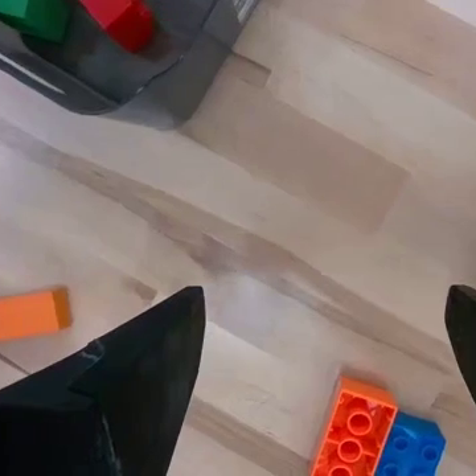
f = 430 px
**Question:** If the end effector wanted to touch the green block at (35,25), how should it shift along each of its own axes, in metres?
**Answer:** 0.149 to the left, 0.081 up and 0.153 forward

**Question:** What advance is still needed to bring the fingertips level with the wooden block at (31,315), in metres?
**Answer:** 0.120

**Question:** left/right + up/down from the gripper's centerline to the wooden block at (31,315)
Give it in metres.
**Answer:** 0.166 to the left and 0.074 down

